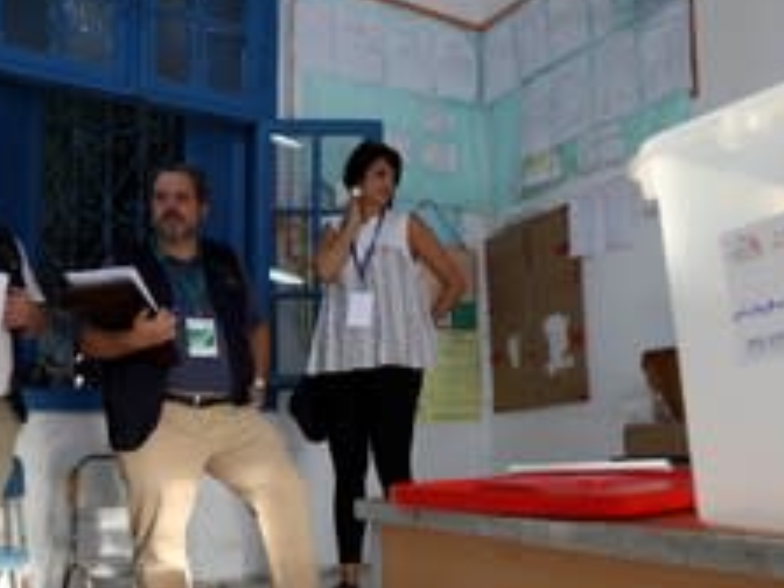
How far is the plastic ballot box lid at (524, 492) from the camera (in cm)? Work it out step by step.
Opposite edges: (389, 500), (694, 494)
Actual size ≈ 27.3 cm
Size in the image = √((694 − 389)² + (500 − 494)²) = 305 px
Focal length ≈ 830 px
Depth = focal length × actual size ÷ size in the image = 830 × 27.3 ÷ 305 = 74.3 cm
